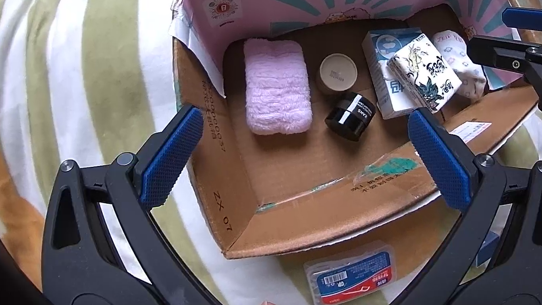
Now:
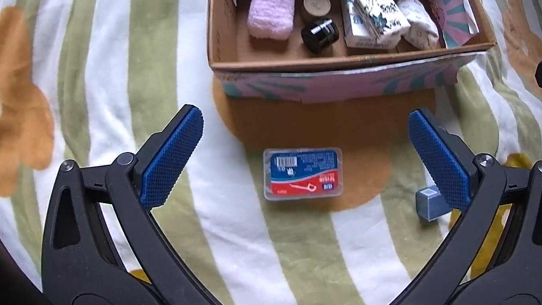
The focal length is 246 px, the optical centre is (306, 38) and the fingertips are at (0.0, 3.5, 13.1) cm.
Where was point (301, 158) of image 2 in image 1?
[351, 270]
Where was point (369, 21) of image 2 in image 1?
[415, 91]
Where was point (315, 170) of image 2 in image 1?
[367, 275]
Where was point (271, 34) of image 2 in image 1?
[284, 131]
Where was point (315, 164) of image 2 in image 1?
[367, 270]
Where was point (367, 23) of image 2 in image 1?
[412, 93]
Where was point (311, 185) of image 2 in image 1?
[365, 287]
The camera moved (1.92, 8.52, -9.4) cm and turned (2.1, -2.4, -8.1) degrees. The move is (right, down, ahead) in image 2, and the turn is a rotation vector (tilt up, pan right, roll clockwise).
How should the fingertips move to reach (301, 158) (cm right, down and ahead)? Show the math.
Same point in image 1: (351, 270)
Lens distortion: too large to triangulate
Depth ≈ 21.7 cm
Right of the camera ≈ -0.5 cm
Down from the camera ≈ 11.6 cm
Offset = (right, down, depth) − fingertips = (-0.5, 11.6, 21.7) − (0.0, 3.5, 13.1) = (-0.5, 8.1, 8.6) cm
Is that point where the fingertips would close? no
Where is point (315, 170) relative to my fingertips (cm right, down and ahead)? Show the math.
Same point in image 1: (367, 275)
Lens distortion: too large to triangulate
Depth ≈ 21.5 cm
Right of the camera ≈ 0.8 cm
Down from the camera ≈ 12.9 cm
Offset = (right, down, depth) − fingertips = (0.8, 12.9, 21.5) − (0.0, 3.5, 13.1) = (0.8, 9.4, 8.4) cm
Is that point where the fingertips would close? no
